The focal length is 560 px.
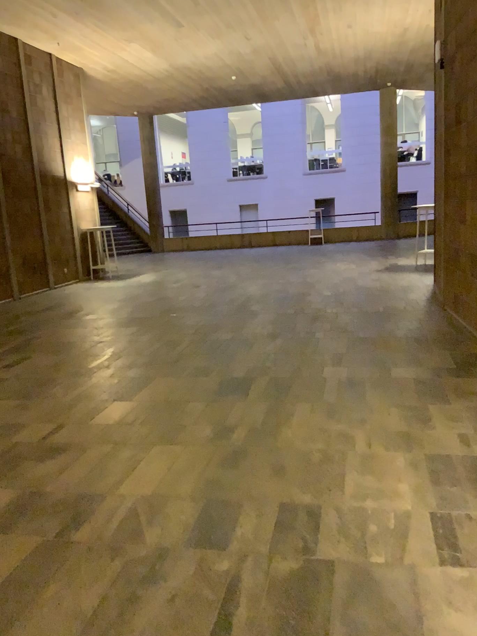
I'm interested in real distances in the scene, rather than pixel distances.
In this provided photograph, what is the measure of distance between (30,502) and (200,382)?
2.03 metres

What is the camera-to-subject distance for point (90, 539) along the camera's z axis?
8.14 feet

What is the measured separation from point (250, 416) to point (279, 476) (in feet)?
3.07

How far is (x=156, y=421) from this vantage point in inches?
152

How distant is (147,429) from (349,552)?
71.0 inches

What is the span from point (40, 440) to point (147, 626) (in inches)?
77.9

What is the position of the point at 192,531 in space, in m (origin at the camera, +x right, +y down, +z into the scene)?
(-0.20, 0.95, 2.49)

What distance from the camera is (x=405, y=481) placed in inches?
110

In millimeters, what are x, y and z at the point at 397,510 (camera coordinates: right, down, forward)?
(723, 880, 2554)

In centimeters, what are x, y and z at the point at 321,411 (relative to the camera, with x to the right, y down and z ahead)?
(57, 64, 384)

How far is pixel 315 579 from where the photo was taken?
2.12 m

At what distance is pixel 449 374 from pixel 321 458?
1766 mm

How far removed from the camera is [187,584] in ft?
7.04

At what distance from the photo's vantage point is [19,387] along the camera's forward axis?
4777mm

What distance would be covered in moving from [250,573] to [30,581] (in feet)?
2.88

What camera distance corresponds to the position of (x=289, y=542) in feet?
7.74

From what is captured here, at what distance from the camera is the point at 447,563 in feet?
7.12

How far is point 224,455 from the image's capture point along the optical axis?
128 inches
